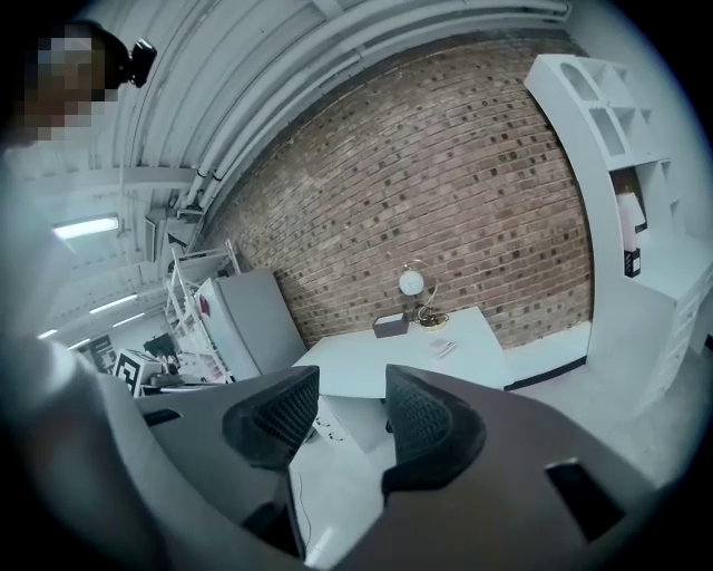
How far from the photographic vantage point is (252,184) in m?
1.335

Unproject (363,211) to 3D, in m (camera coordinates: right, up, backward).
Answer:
(0.055, 0.451, -1.015)

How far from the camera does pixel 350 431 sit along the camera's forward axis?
84.0cm

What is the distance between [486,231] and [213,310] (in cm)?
180.3

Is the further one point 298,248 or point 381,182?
point 298,248

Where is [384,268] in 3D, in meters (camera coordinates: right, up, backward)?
(0.191, 0.092, -1.058)

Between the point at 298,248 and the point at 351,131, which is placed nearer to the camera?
the point at 351,131

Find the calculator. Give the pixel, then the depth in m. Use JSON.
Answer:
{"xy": [442, 348], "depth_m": 0.656}

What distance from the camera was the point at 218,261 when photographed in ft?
5.191

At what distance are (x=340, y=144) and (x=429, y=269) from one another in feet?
3.312

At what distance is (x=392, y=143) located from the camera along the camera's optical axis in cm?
82.6

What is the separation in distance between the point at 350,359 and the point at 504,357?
2.443ft

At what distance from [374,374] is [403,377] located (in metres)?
0.727

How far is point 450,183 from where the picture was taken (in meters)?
0.776

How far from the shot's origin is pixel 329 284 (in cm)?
126.2

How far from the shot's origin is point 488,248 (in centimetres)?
78.2

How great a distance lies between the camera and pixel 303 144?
3.411ft

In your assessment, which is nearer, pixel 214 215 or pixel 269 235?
pixel 269 235
